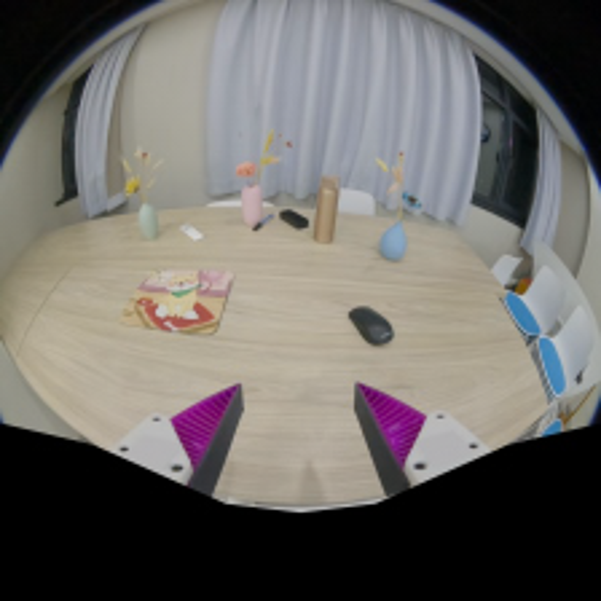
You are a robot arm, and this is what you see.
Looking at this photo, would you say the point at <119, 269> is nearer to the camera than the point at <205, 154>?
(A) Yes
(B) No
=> (A) Yes
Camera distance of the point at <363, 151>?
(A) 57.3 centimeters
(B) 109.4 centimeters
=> (B) 109.4 centimeters
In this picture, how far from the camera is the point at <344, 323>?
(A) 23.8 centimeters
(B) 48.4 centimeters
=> (B) 48.4 centimeters
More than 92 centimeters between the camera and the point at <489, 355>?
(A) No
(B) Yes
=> (A) No
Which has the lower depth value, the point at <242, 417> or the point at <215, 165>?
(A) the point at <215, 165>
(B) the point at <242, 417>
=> (B) the point at <242, 417>
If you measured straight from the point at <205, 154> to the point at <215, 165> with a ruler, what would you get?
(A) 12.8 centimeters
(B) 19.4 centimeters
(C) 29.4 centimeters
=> (A) 12.8 centimeters
